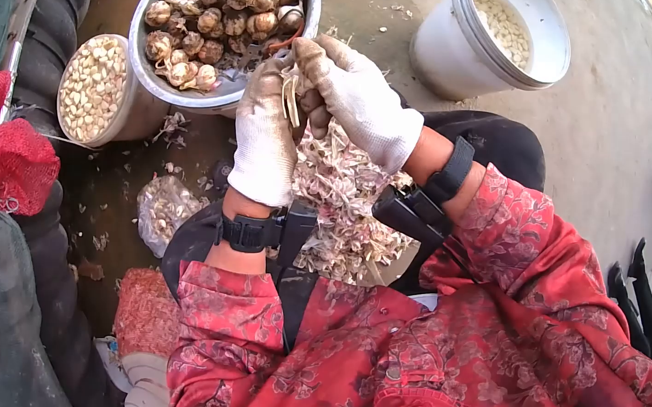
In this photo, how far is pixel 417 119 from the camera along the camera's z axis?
0.726 feet

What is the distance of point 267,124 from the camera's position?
0.751ft

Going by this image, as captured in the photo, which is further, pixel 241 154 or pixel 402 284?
pixel 402 284

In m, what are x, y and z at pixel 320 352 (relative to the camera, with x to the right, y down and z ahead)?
(-0.007, 0.148, 0.253)

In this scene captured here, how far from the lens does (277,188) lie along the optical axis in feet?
0.826

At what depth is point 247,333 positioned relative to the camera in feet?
0.878

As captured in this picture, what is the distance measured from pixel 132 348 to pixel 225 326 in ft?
1.822

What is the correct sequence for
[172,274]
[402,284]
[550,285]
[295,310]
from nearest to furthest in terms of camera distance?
[550,285]
[172,274]
[295,310]
[402,284]

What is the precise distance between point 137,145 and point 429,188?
2.679 ft

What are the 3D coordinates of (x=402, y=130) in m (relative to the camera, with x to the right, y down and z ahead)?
(0.060, -0.057, 0.213)

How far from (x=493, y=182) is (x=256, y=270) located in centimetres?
23.9

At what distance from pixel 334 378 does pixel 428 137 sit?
219 millimetres

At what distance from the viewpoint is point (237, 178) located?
0.250m

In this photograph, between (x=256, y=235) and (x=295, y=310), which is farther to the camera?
(x=295, y=310)

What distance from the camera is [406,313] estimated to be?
0.333m

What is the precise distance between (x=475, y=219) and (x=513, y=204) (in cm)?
3.9

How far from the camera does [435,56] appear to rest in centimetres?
60.0

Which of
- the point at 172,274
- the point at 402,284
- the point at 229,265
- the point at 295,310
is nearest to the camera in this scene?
the point at 229,265

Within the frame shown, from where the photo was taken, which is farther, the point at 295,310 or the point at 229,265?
the point at 295,310

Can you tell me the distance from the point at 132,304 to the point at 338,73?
2.471 ft

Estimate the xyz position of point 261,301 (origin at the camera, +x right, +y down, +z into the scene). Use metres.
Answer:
(-0.068, 0.104, 0.282)

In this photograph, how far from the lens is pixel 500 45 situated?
54.4cm

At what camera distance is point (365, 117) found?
0.211 meters
